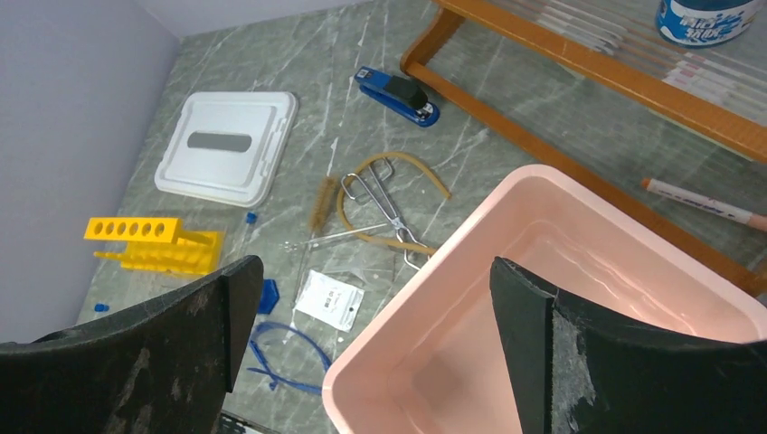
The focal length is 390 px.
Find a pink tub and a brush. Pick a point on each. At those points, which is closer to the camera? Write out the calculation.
Pink tub: at (416, 380), depth ≈ 45.3 cm
Brush: at (320, 210), depth ≈ 58.4 cm
Compare the depths: 45.3 < 58.4
Closer: pink tub
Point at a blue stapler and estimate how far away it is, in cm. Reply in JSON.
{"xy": [390, 89], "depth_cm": 54.8}
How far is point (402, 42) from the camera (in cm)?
63.4
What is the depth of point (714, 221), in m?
0.390
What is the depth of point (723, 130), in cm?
27.6
